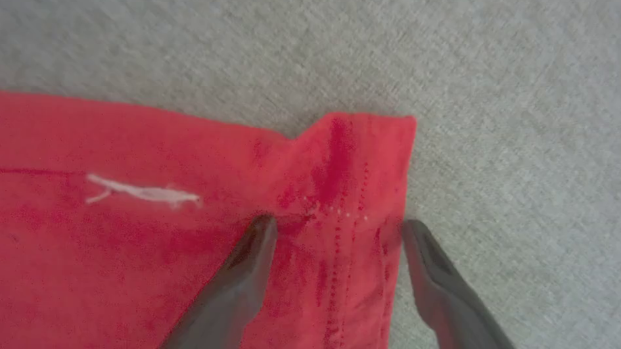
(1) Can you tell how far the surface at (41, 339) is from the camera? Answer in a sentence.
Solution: The distance from the camera to the surface at (41, 339) is 3.6 in.
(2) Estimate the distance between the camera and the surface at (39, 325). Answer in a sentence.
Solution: The z-distance from the camera to the surface at (39, 325) is 3.6 in.
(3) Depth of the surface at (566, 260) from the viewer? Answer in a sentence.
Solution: The camera sees the surface at (566, 260) at a depth of 4.4 in.
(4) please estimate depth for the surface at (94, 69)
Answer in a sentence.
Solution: From where the picture was taken, the surface at (94, 69) is about 3.1 in away.
